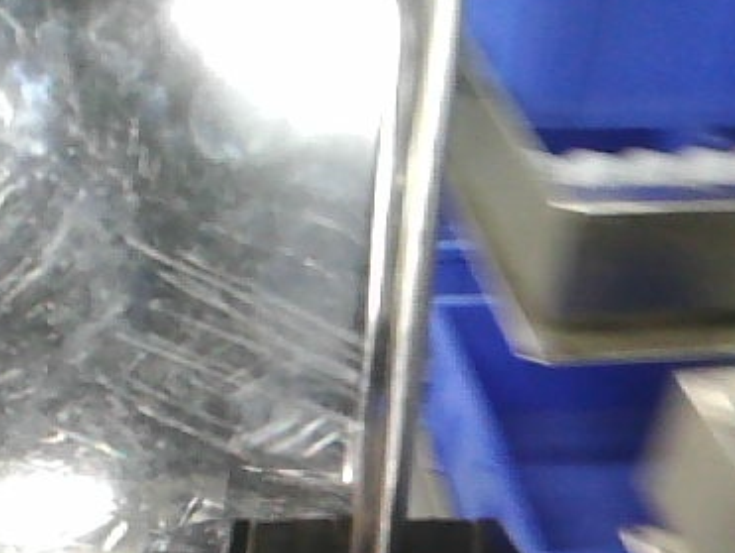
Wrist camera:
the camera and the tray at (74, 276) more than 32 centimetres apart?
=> no
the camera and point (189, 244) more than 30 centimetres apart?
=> no
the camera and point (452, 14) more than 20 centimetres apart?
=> no
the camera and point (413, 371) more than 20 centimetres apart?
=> no
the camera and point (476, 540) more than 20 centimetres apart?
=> no
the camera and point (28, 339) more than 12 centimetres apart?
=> yes
